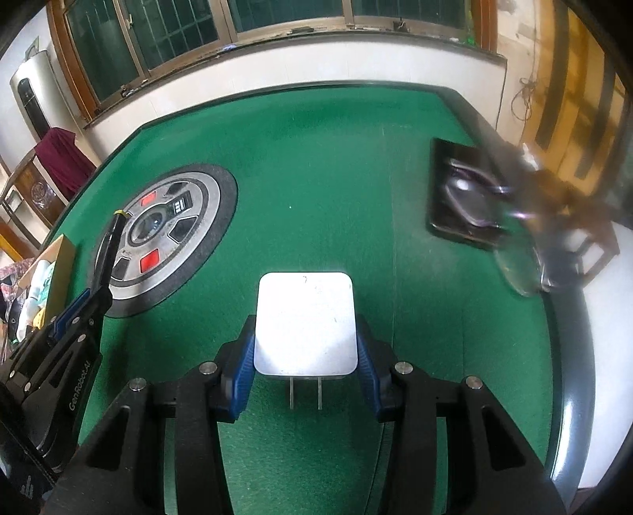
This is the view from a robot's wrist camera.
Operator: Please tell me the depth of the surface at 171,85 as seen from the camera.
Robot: About 95.5 centimeters.
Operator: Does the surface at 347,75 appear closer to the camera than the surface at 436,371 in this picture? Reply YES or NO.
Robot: NO.
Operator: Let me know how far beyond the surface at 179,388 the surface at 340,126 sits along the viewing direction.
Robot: About 23.0 centimeters.
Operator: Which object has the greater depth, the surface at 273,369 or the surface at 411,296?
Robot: The surface at 411,296.
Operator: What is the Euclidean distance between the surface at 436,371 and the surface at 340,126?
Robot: About 30.3 centimeters.
